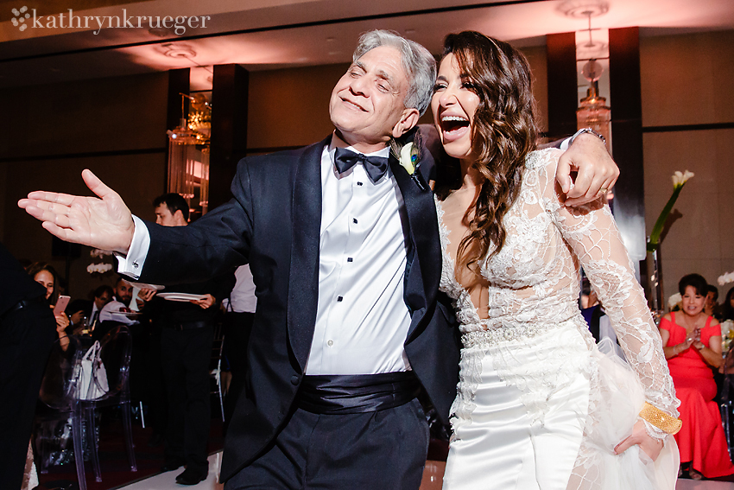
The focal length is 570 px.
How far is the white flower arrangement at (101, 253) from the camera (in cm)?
839.8
